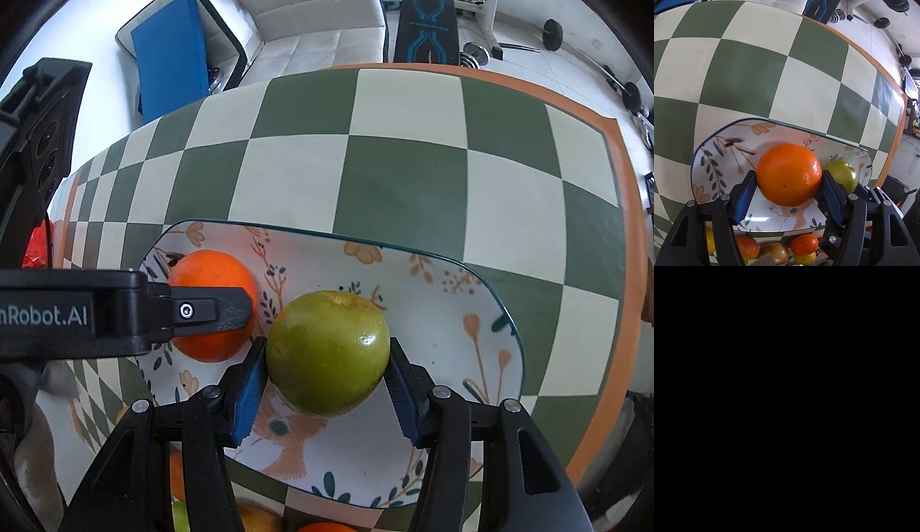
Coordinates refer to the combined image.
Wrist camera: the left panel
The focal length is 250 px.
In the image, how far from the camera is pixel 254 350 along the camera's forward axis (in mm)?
103

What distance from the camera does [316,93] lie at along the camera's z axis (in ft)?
0.504

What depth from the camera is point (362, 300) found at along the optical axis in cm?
9.8

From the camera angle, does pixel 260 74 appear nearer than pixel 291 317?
No

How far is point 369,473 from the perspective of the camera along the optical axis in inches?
4.68

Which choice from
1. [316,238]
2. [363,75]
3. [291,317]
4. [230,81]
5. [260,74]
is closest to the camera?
[291,317]

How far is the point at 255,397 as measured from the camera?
8.8 centimetres

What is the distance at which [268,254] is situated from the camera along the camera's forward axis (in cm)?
13.7

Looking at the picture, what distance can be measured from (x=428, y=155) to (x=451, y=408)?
0.136 m

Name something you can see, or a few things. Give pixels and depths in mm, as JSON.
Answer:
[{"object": "green apple", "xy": [328, 352], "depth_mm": 88}, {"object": "orange", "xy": [213, 278], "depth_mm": 117}]

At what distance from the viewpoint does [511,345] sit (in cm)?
9.2

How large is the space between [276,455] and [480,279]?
0.157m

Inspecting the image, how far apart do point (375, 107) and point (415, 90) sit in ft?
0.111

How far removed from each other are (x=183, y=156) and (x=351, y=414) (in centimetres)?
24.6

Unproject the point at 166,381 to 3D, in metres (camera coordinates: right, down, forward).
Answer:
(-0.128, 0.083, 0.160)

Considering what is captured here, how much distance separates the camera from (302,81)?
0.517 feet

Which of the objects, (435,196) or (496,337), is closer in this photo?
(496,337)

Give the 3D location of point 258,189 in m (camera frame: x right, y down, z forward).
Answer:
(-0.046, -0.060, 0.161)
